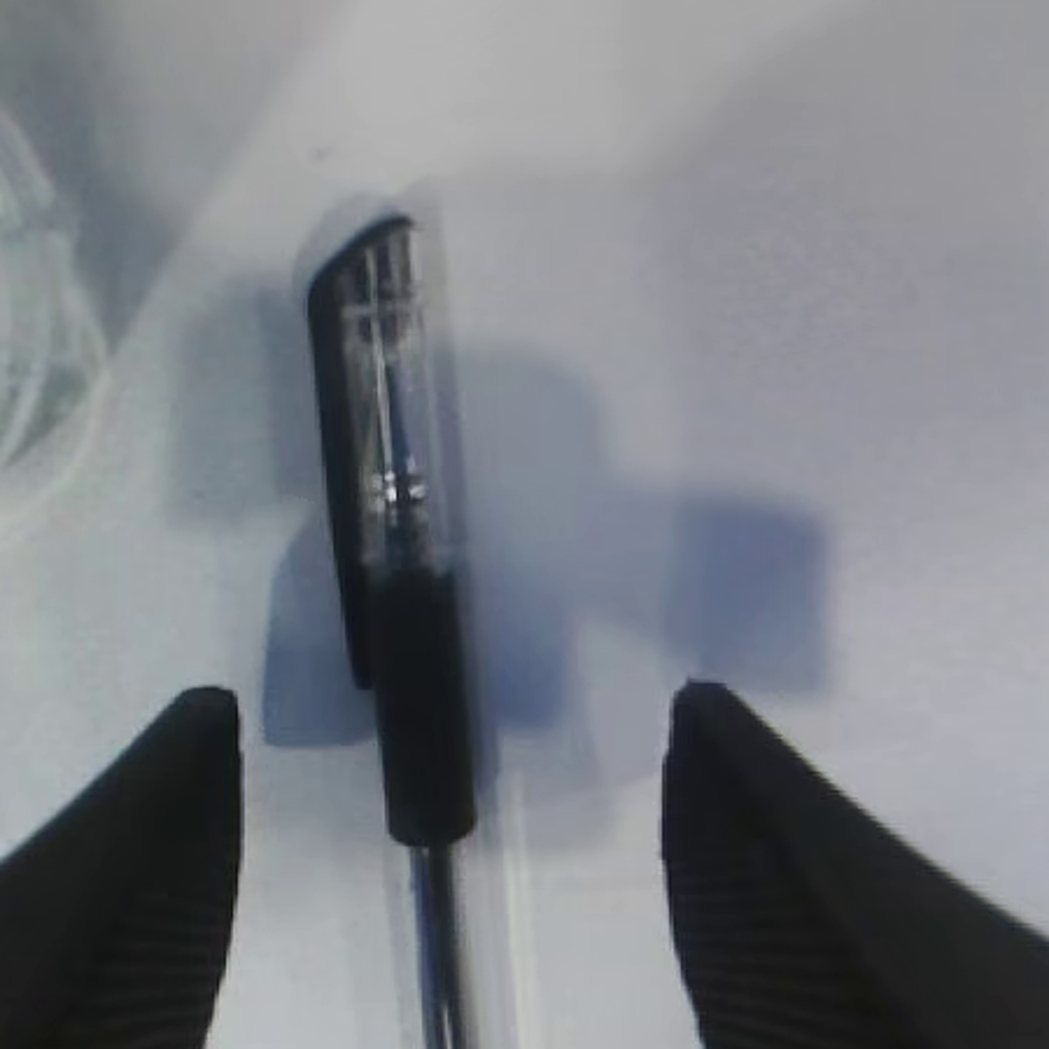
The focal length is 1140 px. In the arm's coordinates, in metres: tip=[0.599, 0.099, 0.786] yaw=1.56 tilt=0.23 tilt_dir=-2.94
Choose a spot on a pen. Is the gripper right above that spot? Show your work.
Pen: at (395, 562)
Going straight down, the gripper lands at: (452, 748)
Offset right in the picture ≈ -0.006 m
Offset up in the picture ≈ 0.020 m
Picture right, in the arm's axes = (cos(yaw), sin(yaw)) = (cos(1.56), sin(1.56)) = (0.011, 1.000)
Picture up, in the arm's axes = (-sin(yaw), cos(yaw)) = (-1.000, 0.011)
Move = offset right * picture right + offset up * picture up = -0.006 * (0.011, 1.000) + 0.020 * (-1.000, 0.011) = (-0.020, -0.006) m
New position = tip + move = (0.599, 0.099) + (-0.020, -0.006) = (0.579, 0.093) m
Length of the move = sqrt((-0.020)^2 + (-0.006)^2) = 0.021 m
Lined up (within 0.02 m)? 0.021 >= 0.02, so no
